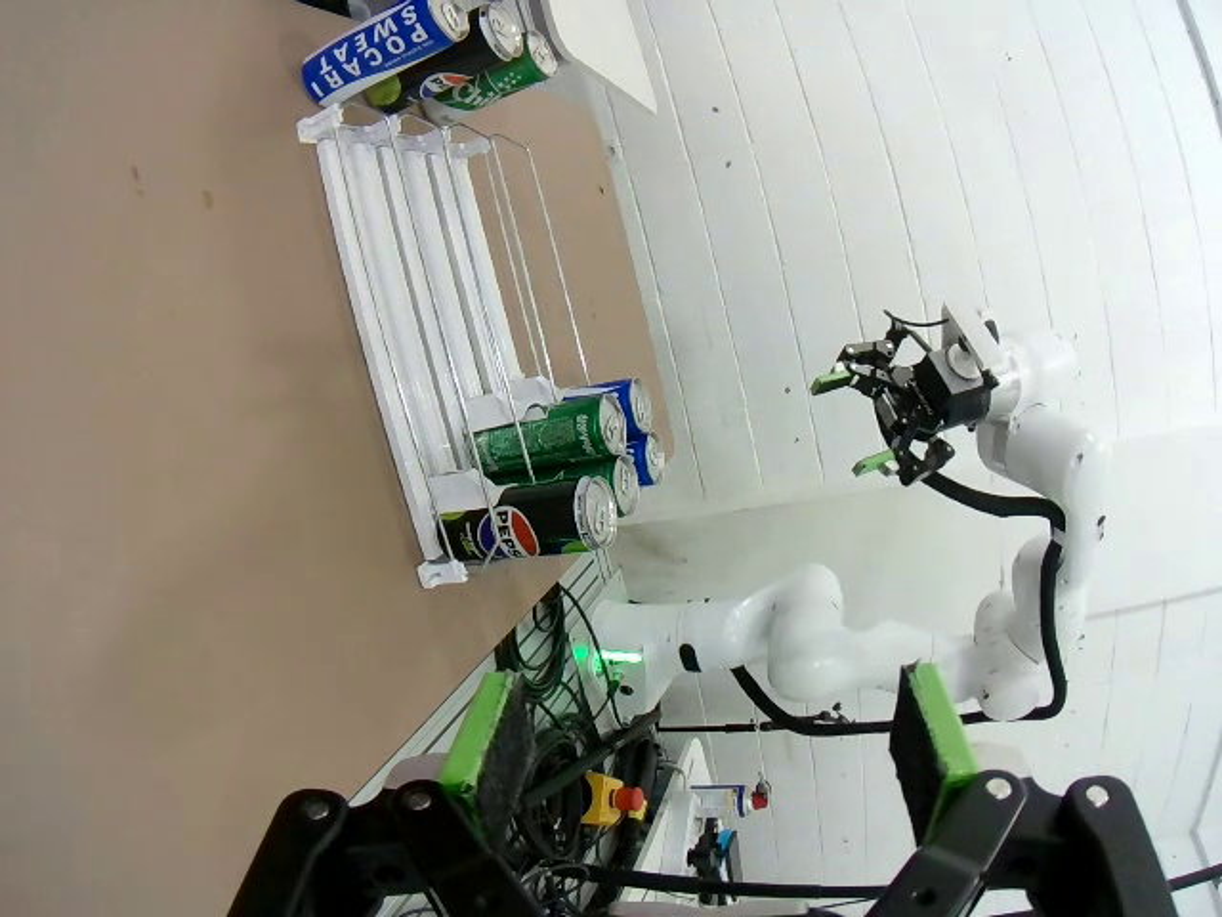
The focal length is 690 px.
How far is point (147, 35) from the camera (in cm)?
31.0
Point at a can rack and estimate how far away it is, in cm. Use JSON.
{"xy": [413, 239], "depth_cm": 55.6}
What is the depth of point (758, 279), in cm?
193.7
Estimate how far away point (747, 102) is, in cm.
178.3
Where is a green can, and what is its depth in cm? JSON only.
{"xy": [579, 430], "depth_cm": 54.3}
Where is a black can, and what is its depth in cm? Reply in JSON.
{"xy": [562, 516], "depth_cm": 48.7}
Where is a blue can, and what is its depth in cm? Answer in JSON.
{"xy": [413, 29], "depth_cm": 40.9}
